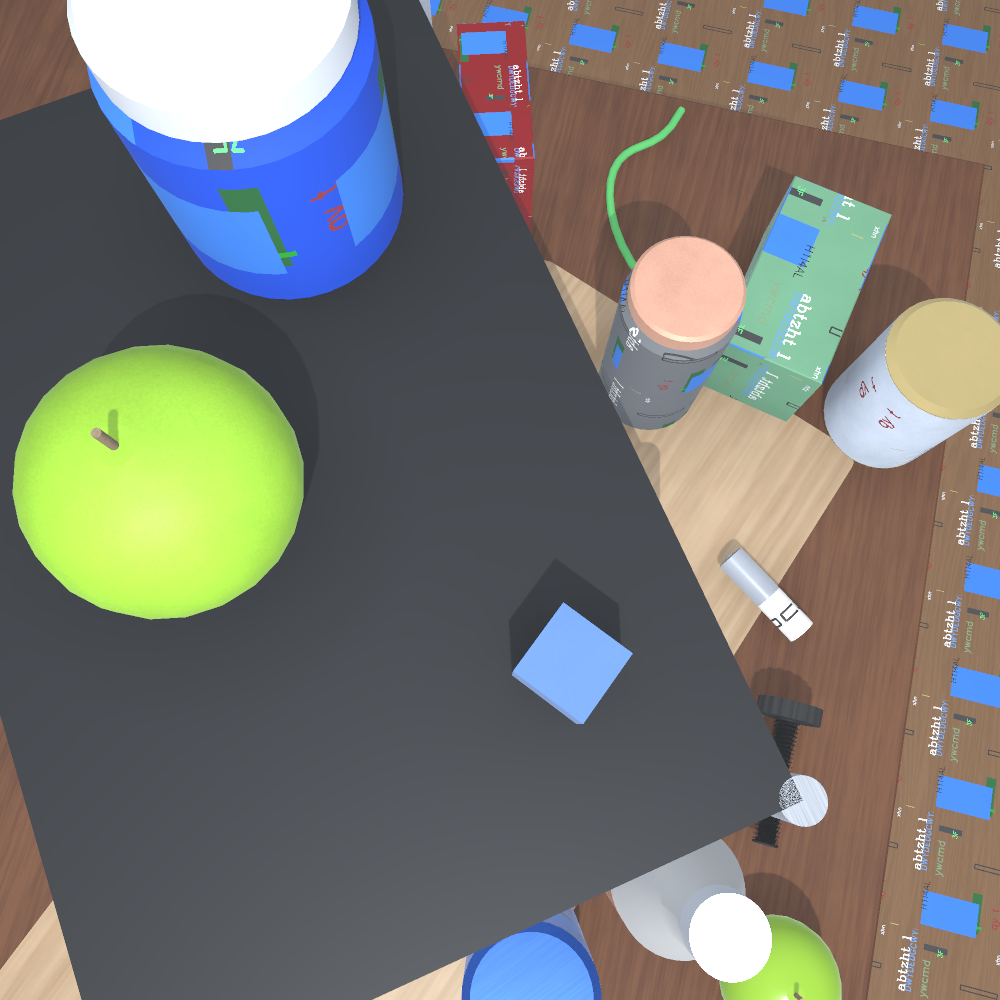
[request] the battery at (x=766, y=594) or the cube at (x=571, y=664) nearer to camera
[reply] the cube
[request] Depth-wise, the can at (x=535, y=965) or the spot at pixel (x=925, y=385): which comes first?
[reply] the can at (x=535, y=965)
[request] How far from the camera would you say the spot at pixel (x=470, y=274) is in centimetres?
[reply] approx. 31.1cm
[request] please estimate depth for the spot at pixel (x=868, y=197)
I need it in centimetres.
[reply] approx. 65.9cm
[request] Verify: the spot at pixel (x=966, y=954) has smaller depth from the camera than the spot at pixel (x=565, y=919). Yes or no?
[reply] no
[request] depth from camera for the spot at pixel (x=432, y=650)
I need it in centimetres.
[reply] approx. 28.0cm
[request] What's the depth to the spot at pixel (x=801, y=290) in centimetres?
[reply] approx. 56.1cm
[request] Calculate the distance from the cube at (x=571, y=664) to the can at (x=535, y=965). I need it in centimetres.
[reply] approx. 24.2cm
